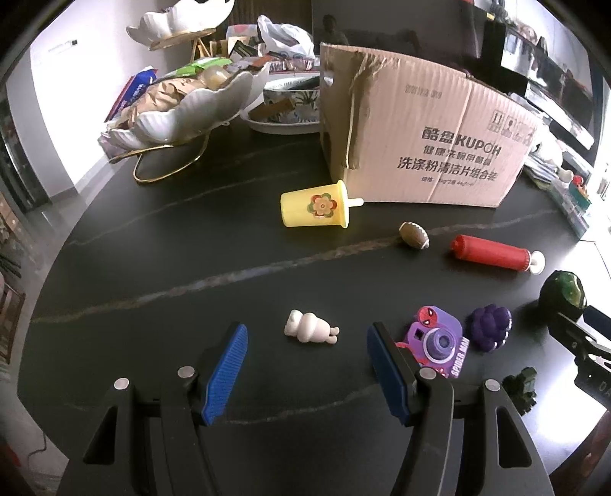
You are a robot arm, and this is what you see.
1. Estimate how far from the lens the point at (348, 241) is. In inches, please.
Roughly 8.2 inches.
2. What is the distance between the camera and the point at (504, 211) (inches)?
It's roughly 9.4 inches from the lens.
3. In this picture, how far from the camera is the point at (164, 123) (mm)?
About 193 millimeters from the camera.
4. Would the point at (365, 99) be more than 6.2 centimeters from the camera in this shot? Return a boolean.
True
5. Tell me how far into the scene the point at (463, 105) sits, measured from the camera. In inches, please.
5.1 inches or so.
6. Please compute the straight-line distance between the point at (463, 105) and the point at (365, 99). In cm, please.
Somewhere around 9.0 centimeters.
